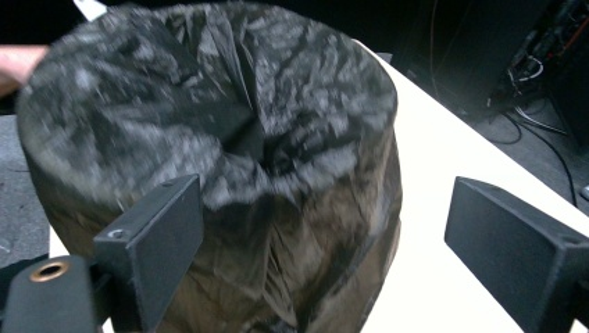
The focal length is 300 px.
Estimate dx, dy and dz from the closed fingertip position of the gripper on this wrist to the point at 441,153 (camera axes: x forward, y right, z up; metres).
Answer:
(0.335, 0.210, 0.026)

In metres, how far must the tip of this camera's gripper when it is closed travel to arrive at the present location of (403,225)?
0.280

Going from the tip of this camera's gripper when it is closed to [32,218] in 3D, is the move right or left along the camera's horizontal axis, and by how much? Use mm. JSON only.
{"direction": "left", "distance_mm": 926}

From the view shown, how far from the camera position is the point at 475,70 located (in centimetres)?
143.9

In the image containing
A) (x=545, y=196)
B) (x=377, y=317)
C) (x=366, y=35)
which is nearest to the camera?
(x=377, y=317)

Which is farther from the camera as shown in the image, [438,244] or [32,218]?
[32,218]

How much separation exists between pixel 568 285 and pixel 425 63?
1.730 m

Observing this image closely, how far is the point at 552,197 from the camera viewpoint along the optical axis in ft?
1.331

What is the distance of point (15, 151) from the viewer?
1239 mm

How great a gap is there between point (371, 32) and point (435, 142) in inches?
46.19

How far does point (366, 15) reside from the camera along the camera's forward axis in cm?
136.7

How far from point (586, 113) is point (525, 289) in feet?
6.721

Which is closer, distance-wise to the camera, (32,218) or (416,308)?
(416,308)

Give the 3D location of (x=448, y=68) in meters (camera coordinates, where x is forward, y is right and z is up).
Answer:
(1.519, 0.778, 0.494)

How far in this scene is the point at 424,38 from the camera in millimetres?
1515

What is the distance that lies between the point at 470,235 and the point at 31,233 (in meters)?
1.336

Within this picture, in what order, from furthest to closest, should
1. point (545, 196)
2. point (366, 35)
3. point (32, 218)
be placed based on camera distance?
point (366, 35)
point (32, 218)
point (545, 196)

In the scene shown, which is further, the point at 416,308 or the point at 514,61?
the point at 514,61

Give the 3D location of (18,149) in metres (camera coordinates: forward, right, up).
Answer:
(1.251, -1.149, 0.071)

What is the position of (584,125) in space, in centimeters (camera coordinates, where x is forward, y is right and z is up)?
(153.4, 148.1, 20.8)

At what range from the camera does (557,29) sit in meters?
1.463

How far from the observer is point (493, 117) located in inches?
66.53

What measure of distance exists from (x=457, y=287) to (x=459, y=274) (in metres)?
0.017

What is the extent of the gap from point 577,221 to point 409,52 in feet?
4.454

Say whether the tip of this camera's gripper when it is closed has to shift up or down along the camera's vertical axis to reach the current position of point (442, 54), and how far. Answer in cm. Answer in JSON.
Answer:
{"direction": "up", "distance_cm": 56.4}

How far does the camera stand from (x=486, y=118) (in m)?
1.653

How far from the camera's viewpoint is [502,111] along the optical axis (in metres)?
1.650
